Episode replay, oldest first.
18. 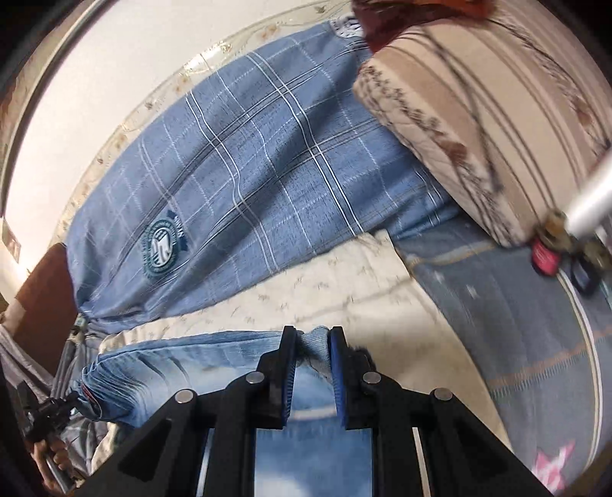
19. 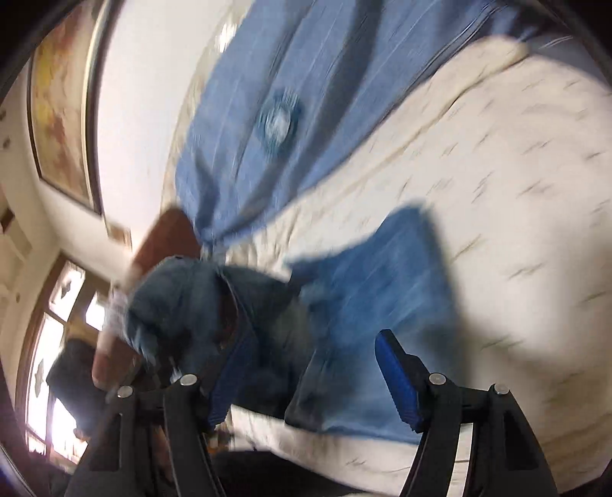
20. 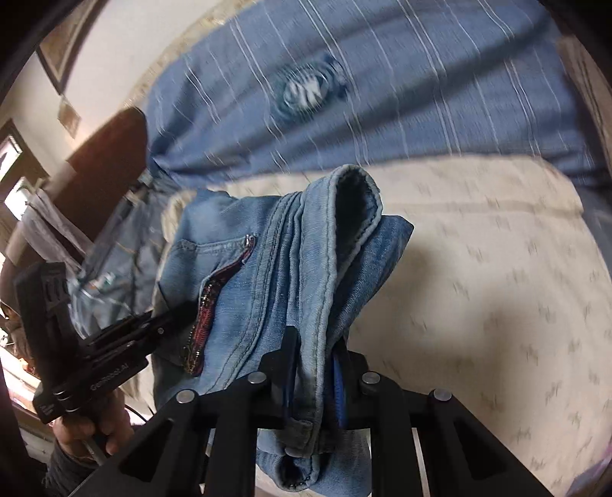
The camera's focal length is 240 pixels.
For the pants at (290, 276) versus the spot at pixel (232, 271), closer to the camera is the pants at (290, 276).
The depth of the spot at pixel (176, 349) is 16.3 cm.
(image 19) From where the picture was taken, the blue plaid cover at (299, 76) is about 35.9 cm away.
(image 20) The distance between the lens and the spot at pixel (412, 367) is 18.0 cm.
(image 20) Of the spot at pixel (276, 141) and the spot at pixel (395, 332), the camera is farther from the spot at pixel (276, 141).
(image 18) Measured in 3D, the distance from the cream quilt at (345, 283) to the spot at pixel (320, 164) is 19.2 cm.
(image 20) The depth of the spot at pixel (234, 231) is 18.1 cm.
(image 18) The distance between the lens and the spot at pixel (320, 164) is 35.3 cm.
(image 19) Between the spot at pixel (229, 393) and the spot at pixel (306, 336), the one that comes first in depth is the spot at pixel (229, 393).
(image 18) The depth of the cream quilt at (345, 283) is 32.8 cm.
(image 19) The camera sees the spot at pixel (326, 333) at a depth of 24.6 cm.
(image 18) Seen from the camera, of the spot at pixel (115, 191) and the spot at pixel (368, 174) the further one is the spot at pixel (115, 191).
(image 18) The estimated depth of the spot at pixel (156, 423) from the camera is 4.9 cm.
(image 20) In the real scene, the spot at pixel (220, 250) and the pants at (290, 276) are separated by 8.3 cm, point to point.
